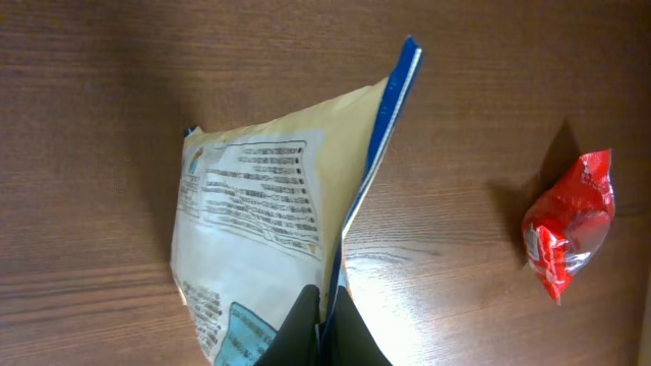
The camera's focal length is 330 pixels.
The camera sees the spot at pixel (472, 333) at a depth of 38 cm.
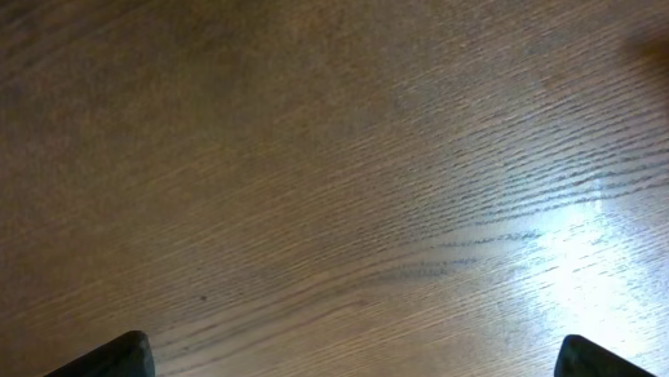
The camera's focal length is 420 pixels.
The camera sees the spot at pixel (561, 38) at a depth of 18 cm.
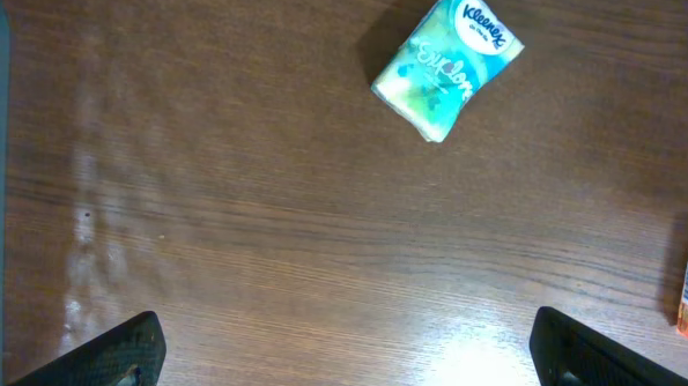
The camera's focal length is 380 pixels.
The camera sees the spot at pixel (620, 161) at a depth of 25 cm.
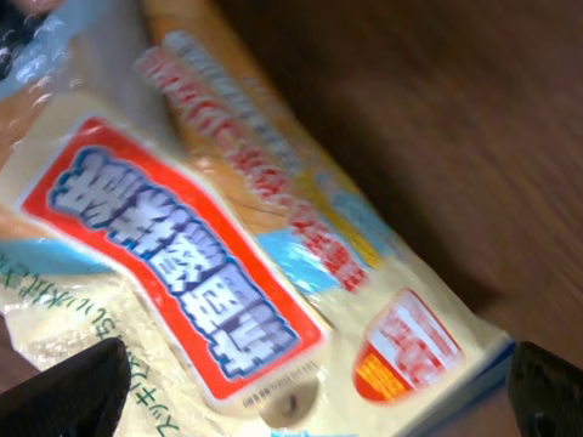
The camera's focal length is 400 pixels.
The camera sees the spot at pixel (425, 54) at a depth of 13 cm.
